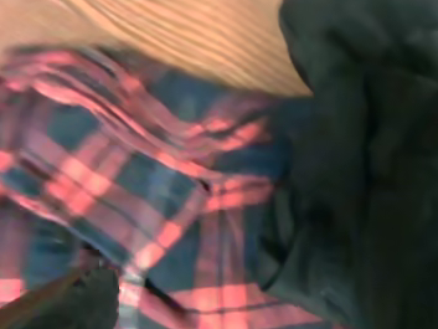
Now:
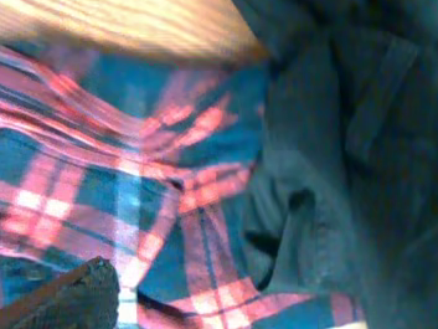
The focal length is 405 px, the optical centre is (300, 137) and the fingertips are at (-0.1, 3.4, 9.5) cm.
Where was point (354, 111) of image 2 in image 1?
[378, 132]
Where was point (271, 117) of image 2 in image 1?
[302, 134]
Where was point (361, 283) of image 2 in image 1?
[364, 306]
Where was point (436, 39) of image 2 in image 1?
out of view
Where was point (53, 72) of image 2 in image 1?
[127, 74]
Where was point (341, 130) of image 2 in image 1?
[365, 149]
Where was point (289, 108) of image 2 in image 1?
[320, 126]
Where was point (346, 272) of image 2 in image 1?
[351, 295]
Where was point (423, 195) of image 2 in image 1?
[433, 208]
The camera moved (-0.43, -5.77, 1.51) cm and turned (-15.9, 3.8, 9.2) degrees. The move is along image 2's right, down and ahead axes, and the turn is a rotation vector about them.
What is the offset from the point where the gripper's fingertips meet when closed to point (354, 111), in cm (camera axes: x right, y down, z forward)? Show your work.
Same point in image 1: (378, 132)
Lens distortion: small
With the camera's turn undone = (378, 132) rotated by (15.9, -3.8, -9.2) degrees = (342, 6)
Parallax in y = 6 - 111 = -105 px
Pixels from centre = 6 - 137 = -131 px
Depth = (focal length * move down - pixels from centre * move ahead) / parallax = (405 * (-5.77) - (-131) * 1.51) / (-105) = (-2336.85 - (-197.81)) / (-105) = -2139.04 / (-105) = 20.4 cm
Right of the camera = (x - centre x) * depth / focal length = (354 - 300) * 20.4 / 405 = 2.7 cm
Down from the camera = (y - centre y) * depth / focal length = (111 - 137) * 20.4 / 405 = -1.3 cm
From the fingertips = (right, down, depth) - fingertips = (2.7, -1.3, 20.4) - (-0.1, 3.4, 9.5) = (2.8, -4.7, 10.9) cm
Is that point where the fingertips would close? no
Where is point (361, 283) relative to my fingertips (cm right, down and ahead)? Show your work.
Same point in image 1: (364, 306)
Lens distortion: small
With the camera's turn undone = (364, 306) rotated by (15.9, -3.8, -9.2) degrees = (349, 175)
Parallax in y = 175 - 283 = -108 px
Pixels from centre = 175 - 137 = 38 px
Depth = (focal length * move down - pixels from centre * move ahead) / parallax = (405 * (-5.77) - 38 * 1.51) / (-108) = (-2336.85 - 57.38) / (-108) = -2394.23 / (-108) = 22.2 cm
Right of the camera = (x - centre x) * depth / focal length = (361 - 300) * 22.2 / 405 = 3.3 cm
Down from the camera = (y - centre y) * depth / focal length = (283 - 137) * 22.2 / 405 = 8.0 cm
From the fingertips = (right, down, depth) - fingertips = (3.3, 8.0, 22.2) - (-0.1, 3.4, 9.5) = (3.4, 4.6, 12.7) cm
Is that point where the fingertips would close? no
